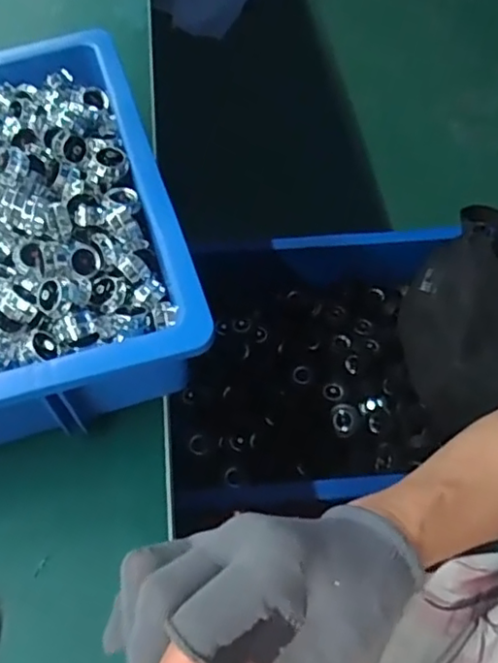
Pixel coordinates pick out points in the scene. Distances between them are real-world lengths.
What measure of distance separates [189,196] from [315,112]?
0.351 meters

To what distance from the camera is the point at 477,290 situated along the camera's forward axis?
2.049 ft

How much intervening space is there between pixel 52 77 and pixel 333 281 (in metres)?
0.422

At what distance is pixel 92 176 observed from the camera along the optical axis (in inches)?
16.25

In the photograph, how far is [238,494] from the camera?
0.567 metres

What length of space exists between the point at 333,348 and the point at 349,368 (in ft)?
0.107

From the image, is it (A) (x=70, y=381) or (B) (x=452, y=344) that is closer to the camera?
(A) (x=70, y=381)

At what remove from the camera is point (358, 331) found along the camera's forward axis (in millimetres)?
763

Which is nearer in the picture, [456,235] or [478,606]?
[478,606]

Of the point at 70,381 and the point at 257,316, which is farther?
the point at 257,316

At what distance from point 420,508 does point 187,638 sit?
152 mm

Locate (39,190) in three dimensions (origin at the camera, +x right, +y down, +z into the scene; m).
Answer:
(-0.139, -0.094, 0.403)

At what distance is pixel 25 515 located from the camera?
385 mm

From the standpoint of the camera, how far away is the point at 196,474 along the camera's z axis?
2.152 ft

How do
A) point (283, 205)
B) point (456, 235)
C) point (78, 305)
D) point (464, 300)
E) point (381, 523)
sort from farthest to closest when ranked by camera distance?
point (283, 205) → point (456, 235) → point (464, 300) → point (78, 305) → point (381, 523)

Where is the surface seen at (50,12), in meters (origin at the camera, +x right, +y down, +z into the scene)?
(-0.224, -0.363, 0.678)

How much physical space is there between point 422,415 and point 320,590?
1.350 ft

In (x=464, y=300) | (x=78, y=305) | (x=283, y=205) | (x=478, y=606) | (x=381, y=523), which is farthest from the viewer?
(x=283, y=205)

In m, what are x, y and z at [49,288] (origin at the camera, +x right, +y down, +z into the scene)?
(-0.118, -0.026, 0.362)

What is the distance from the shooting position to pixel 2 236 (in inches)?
15.63

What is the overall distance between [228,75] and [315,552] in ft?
3.989

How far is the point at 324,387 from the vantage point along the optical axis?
2.337 ft

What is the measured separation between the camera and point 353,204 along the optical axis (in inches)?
57.72
